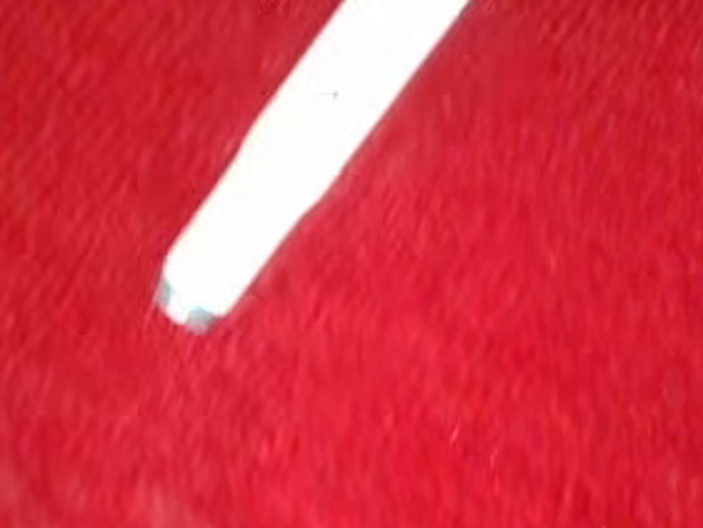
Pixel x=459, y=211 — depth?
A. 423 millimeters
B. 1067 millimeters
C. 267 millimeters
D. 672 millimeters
C
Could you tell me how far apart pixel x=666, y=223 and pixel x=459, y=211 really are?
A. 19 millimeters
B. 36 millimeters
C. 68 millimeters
B
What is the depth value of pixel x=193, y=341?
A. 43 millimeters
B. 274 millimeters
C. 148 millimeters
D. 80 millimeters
B
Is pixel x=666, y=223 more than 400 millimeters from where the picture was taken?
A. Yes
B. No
B
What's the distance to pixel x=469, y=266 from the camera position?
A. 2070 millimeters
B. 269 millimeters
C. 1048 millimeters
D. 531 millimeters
B
